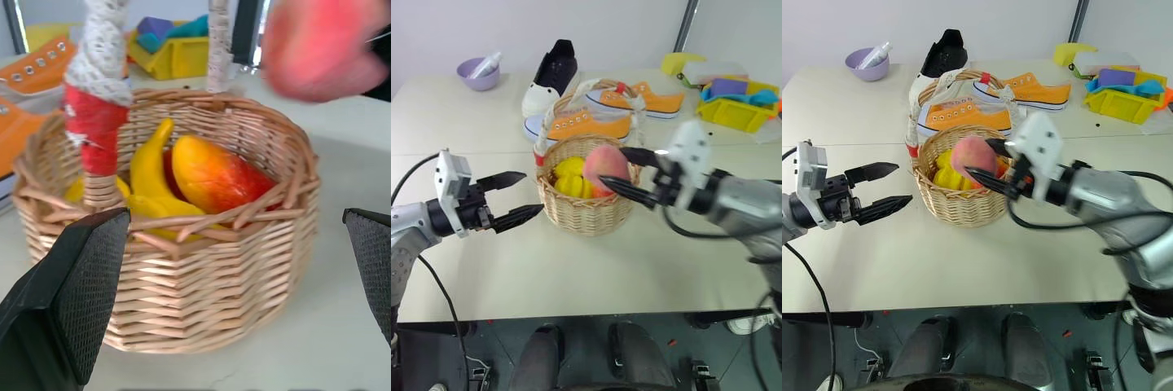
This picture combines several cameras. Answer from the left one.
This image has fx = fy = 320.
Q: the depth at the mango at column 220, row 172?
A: 0.241 m
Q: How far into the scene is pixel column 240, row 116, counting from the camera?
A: 0.280 m
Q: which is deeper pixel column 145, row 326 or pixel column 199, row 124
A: pixel column 199, row 124
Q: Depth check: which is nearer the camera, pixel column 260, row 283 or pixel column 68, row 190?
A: pixel column 260, row 283
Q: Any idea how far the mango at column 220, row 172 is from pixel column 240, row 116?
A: 0.068 m
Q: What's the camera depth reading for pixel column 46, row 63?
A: 0.418 m
